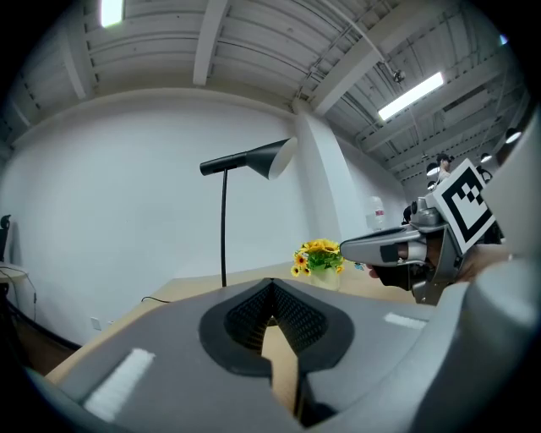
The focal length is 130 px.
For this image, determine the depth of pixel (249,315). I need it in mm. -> 69 mm
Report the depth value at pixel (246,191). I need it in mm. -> 1045 mm
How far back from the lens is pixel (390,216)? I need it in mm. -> 2772 mm
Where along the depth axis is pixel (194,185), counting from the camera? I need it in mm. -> 869 mm
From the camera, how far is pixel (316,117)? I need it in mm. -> 1761 mm
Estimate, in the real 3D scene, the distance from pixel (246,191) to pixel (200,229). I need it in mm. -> 469 mm
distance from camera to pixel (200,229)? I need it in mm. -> 806 mm
